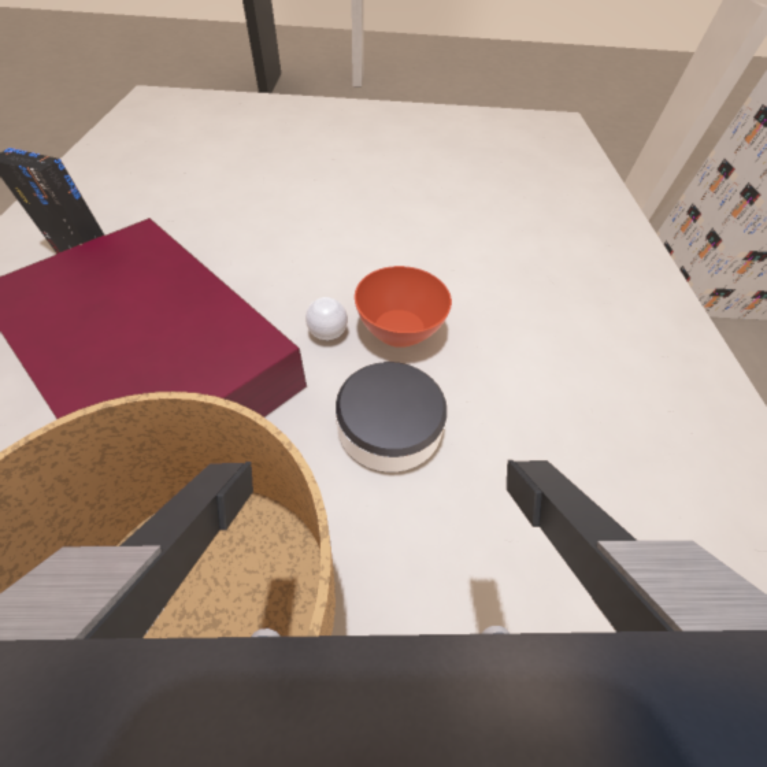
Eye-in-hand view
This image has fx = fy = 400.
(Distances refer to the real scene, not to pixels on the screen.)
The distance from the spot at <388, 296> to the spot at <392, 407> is 14 cm.
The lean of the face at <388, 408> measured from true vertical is 90°.
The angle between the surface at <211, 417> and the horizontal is 88°.
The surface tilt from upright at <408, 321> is 89°.
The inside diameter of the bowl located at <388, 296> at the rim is 8 cm.
